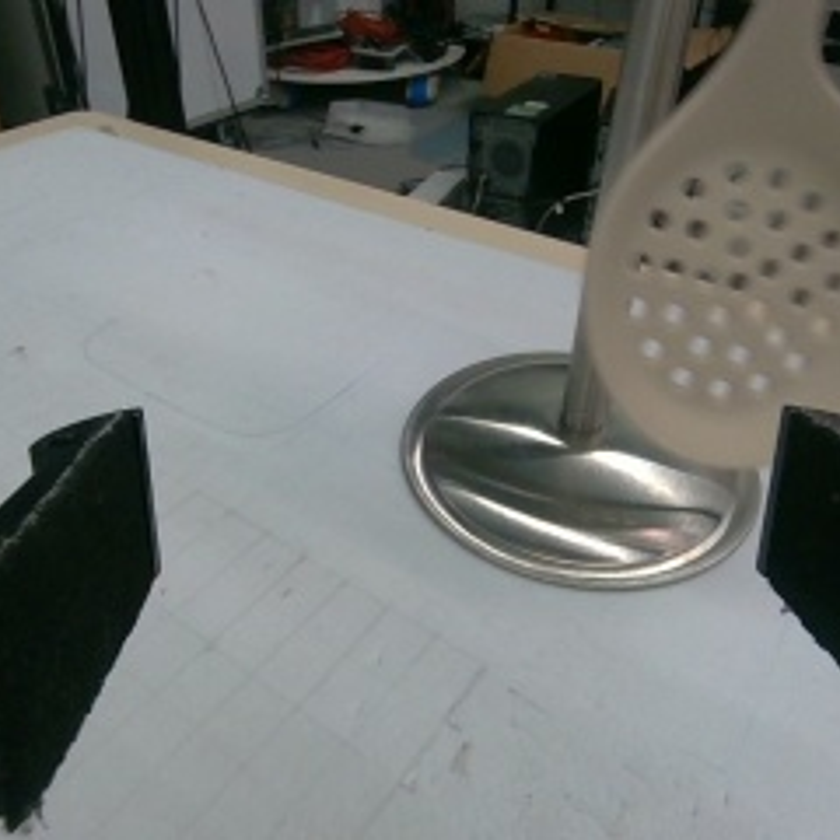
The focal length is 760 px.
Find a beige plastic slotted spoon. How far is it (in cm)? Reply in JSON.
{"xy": [761, 264], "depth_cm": 20.2}
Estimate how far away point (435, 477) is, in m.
0.306
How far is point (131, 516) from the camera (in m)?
0.092
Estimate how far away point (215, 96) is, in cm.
241.2
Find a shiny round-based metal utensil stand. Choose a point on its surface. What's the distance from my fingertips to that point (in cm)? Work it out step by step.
Where the fingertips would meet: pixel (437, 477), depth ~ 11.2 cm
Shiny round-based metal utensil stand: pixel (593, 516), depth ~ 28.2 cm
Forward = object depth - fingertip depth = 28.2 - 11.2 = 17.0 cm
Right of the fingertips ~ 7.2 cm
Down from the fingertips ~ 2.7 cm
Straight-line distance = sqrt(forward**2 + right**2 + down**2) = sqrt(17.0**2 + 7.2**2 + 2.7**2) = 18.7 cm
